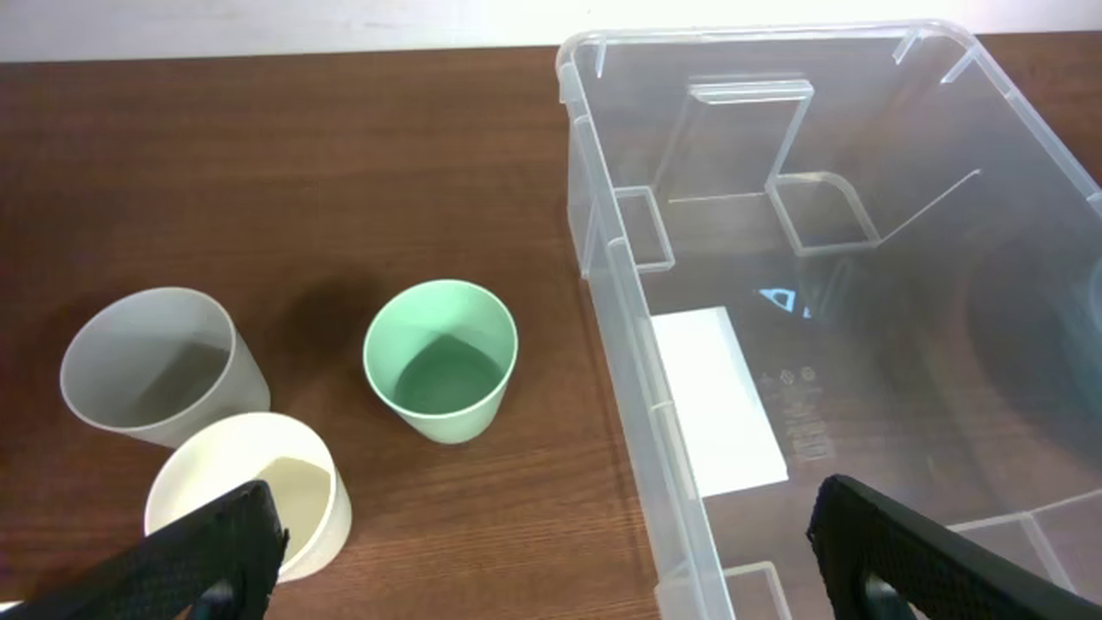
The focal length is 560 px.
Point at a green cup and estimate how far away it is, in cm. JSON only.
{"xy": [441, 333], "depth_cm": 33.8}
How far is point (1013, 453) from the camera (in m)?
0.369
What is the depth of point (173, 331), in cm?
30.9
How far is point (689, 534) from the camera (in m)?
0.202
